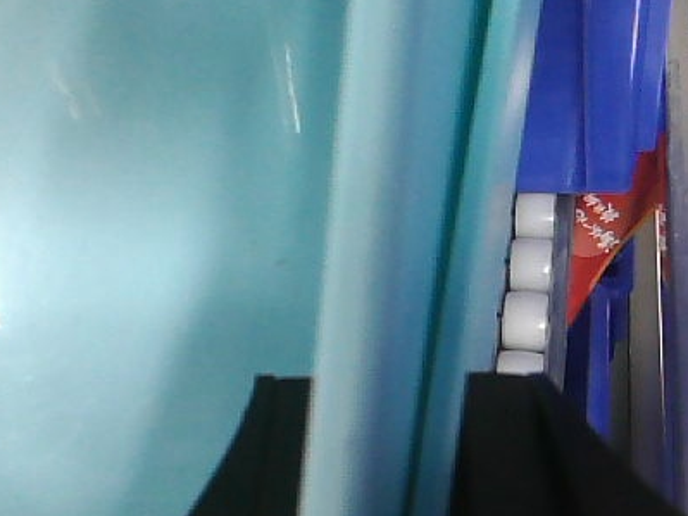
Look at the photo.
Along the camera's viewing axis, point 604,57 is 36.3 cm out.
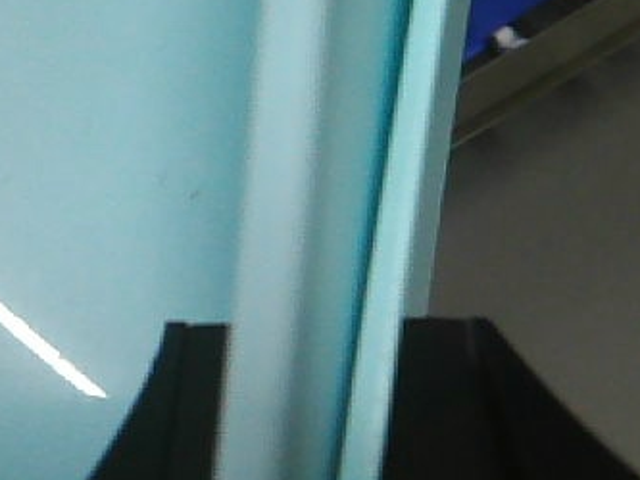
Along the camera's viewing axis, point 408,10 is 10.8 cm out.
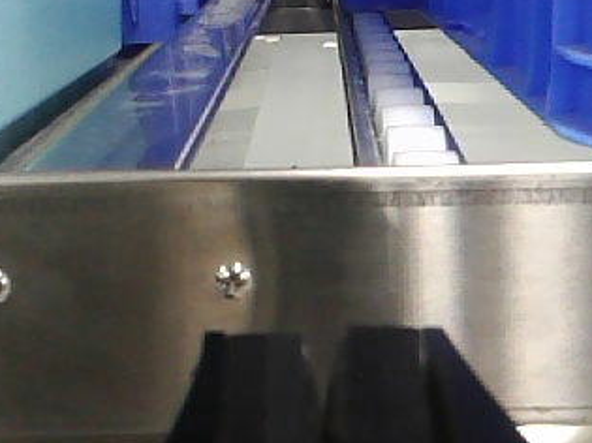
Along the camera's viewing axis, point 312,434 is 9.1 cm out.
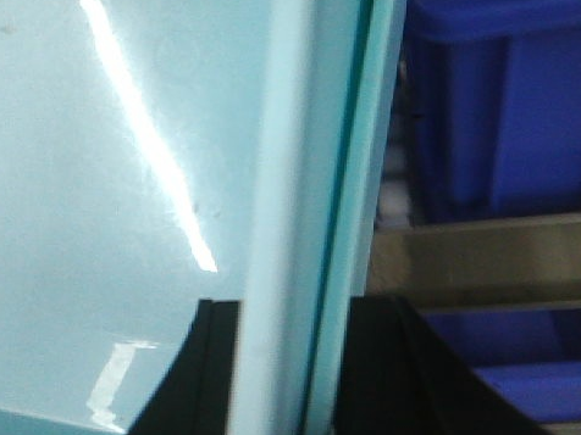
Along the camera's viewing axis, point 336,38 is 8.4 cm out.
